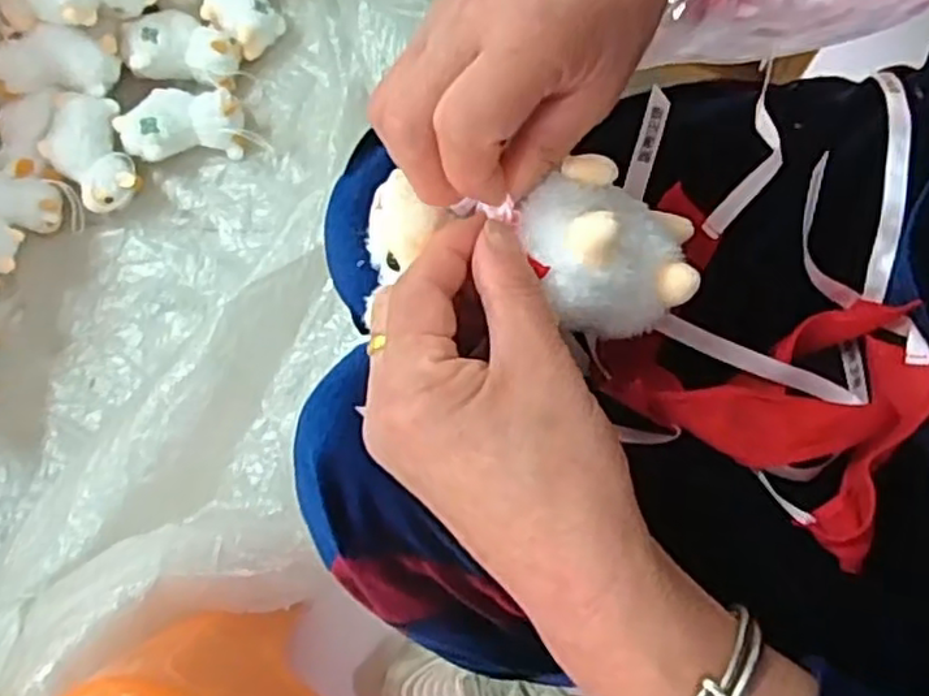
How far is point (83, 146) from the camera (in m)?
0.81
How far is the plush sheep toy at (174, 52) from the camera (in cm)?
87.3
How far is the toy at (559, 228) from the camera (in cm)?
30.7
